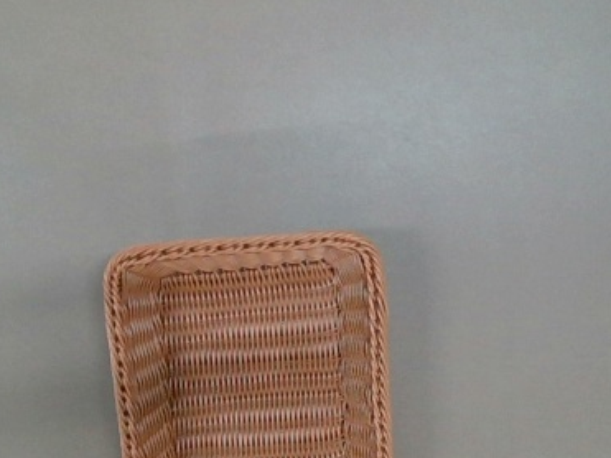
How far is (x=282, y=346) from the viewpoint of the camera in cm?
61.4

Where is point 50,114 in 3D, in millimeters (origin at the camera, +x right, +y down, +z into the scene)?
(-236, -105, 597)

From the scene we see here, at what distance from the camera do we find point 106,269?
0.61 m

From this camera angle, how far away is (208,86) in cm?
59.6

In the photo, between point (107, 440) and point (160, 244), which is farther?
point (107, 440)

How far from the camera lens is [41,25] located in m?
0.59

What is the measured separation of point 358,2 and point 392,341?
12.45 inches

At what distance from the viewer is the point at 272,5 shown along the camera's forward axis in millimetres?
591

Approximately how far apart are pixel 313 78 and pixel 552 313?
0.32 metres

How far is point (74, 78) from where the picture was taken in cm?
59.5

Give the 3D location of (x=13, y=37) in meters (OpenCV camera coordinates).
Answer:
(-0.266, -0.174, 0.593)

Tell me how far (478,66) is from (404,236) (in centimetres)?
16.9

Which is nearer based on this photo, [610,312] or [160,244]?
[160,244]

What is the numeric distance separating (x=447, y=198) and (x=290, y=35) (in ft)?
0.68

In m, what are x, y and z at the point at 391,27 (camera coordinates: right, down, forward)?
(0.078, -0.182, 0.593)

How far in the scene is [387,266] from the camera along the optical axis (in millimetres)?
609

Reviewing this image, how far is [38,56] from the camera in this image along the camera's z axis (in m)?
0.59

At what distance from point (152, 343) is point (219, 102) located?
0.23 meters

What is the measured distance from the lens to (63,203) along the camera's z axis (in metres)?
0.60

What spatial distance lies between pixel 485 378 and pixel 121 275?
1.177 ft

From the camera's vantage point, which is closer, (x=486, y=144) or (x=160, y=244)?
(x=160, y=244)
